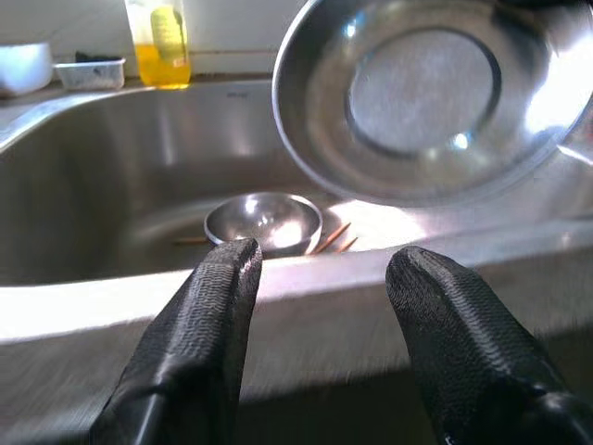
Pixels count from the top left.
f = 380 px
Q1. Please tell me whether pixel (208, 278) or pixel (454, 47) is farther from the camera. Return JSON.
A1. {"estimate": "pixel (454, 47)"}

Q2. For the log: distance between pixel (482, 156) and pixel (454, 47)? Give it in metres. Return JSON.
A2. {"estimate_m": 0.067}

Q3. Tell which is farther away: pixel (96, 94) or pixel (548, 131). Return JSON.
A3. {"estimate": "pixel (96, 94)"}

